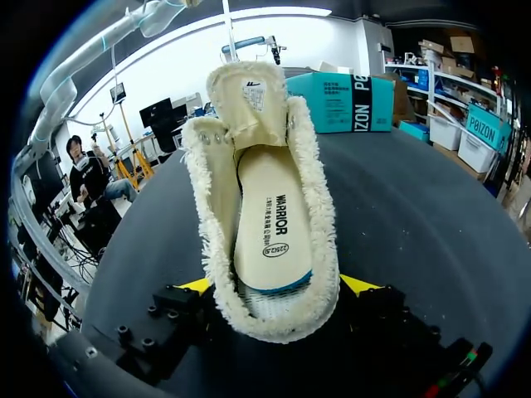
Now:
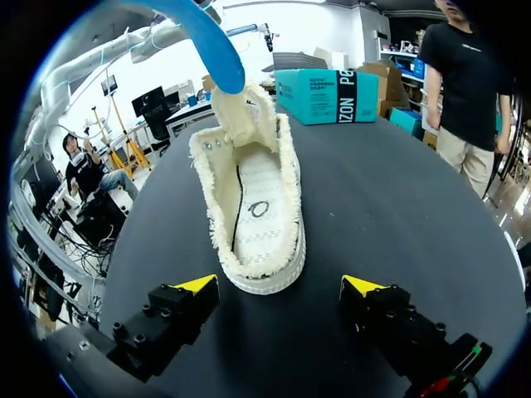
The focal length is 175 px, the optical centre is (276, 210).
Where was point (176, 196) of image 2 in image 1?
[172, 205]
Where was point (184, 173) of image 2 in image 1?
[183, 182]
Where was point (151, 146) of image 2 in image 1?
[158, 158]
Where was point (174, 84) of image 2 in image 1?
[182, 97]
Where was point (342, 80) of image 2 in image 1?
[356, 85]
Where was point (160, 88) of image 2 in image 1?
[168, 99]
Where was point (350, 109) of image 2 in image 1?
[365, 117]
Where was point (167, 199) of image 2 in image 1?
[162, 208]
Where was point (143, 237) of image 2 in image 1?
[132, 250]
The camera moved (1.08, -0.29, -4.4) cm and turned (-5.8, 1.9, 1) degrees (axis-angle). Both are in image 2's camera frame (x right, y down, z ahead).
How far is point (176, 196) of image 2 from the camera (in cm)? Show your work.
In image 1: (172, 205)
Lens distortion: too large to triangulate
Depth ≈ 25.0 cm
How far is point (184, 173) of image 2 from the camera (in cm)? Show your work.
In image 1: (183, 182)
Lens distortion: too large to triangulate
Depth ≈ 29.6 cm
